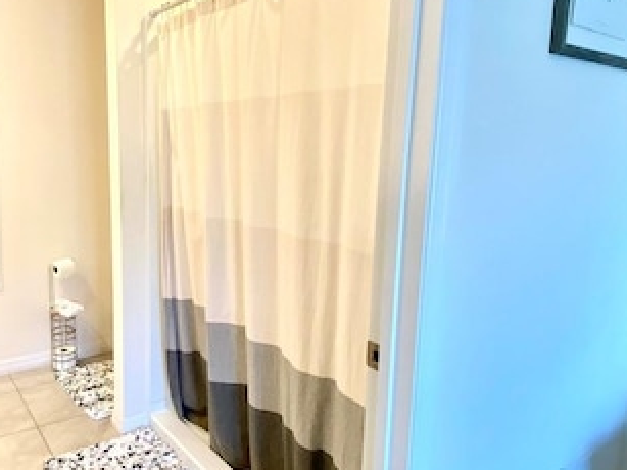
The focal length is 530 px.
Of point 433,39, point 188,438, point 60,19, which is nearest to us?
point 433,39

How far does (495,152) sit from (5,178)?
2.51 meters

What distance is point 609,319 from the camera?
1589 mm

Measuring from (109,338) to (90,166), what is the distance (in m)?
1.05

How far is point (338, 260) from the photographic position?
156 cm

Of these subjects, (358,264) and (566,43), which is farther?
(358,264)

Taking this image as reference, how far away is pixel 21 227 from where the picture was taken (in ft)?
8.89

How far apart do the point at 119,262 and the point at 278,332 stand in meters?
0.94

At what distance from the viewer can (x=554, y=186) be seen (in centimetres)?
127

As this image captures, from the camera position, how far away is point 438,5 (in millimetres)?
947

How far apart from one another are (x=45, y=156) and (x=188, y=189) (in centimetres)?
119

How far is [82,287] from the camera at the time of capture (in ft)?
9.77

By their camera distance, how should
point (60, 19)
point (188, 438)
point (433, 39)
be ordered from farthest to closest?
point (60, 19), point (188, 438), point (433, 39)

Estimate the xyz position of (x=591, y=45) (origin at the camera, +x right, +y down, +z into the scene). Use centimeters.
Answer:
(58, -41, 125)

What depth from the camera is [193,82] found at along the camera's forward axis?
2.02 m

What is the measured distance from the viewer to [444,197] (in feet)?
3.32

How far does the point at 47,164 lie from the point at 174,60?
1173 millimetres

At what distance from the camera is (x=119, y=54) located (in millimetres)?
2155

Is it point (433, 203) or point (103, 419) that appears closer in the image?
point (433, 203)

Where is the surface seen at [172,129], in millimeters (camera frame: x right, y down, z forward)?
(-602, -440, 2153)

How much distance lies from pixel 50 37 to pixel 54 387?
188 cm

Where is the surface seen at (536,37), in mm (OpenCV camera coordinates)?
(422, -389, 1128)
